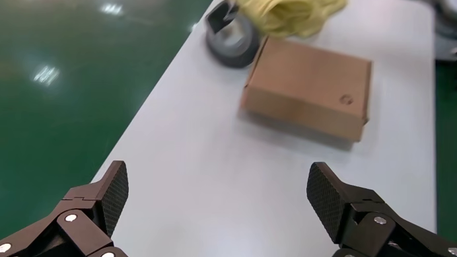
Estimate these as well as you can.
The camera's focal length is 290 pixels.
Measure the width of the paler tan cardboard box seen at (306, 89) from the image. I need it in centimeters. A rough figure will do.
About 21 centimeters.

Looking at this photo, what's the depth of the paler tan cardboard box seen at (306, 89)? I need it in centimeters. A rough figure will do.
About 50 centimeters.

